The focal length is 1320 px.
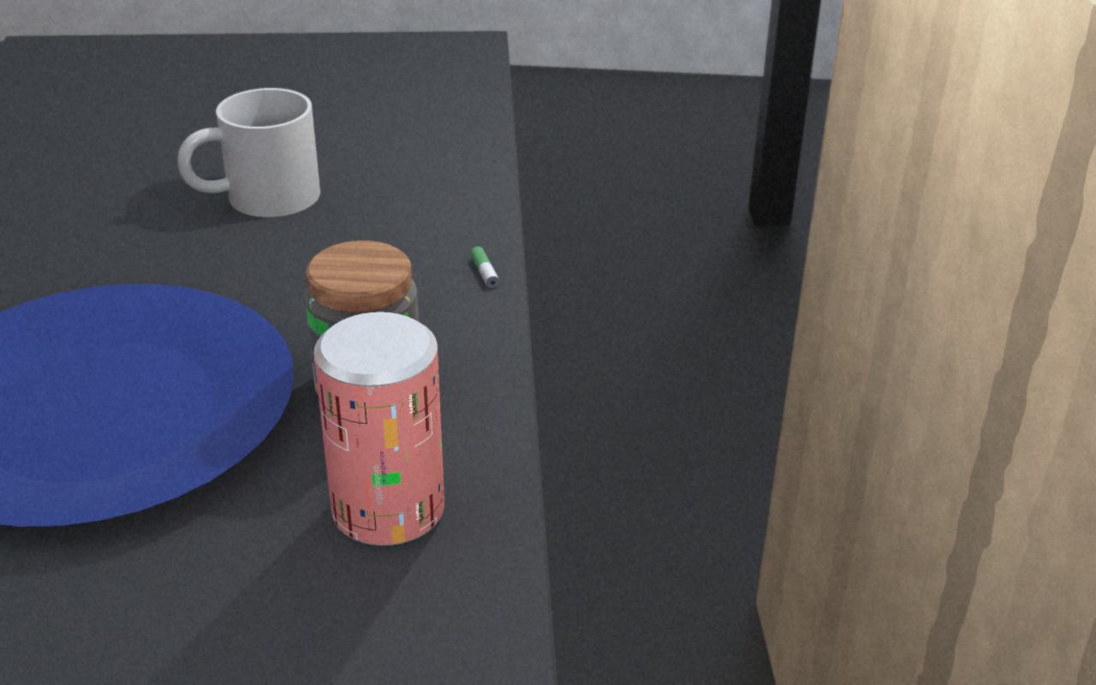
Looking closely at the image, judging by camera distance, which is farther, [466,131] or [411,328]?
[466,131]

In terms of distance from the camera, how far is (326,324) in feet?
2.662

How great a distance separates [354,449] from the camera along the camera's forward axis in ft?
2.333

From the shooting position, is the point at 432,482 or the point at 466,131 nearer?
the point at 432,482

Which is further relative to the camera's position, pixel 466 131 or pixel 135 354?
pixel 466 131

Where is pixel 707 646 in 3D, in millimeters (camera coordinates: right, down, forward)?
(224, 426, 1853)

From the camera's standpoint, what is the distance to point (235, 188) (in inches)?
41.59

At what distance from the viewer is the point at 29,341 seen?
2.948 feet

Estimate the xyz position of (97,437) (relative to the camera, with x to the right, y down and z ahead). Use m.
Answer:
(-0.282, 0.059, 0.825)

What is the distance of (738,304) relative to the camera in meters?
2.566

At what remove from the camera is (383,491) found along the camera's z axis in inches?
28.57

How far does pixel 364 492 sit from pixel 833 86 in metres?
0.903

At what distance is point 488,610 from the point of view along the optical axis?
0.715 m

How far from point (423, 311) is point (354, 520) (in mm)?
243

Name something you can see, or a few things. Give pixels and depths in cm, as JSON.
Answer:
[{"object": "can", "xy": [381, 426], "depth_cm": 70.0}, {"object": "plate", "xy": [129, 398], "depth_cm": 85.8}]

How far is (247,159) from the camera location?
103.2 cm

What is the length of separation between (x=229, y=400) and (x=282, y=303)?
126mm

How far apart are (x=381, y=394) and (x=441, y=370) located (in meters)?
0.207
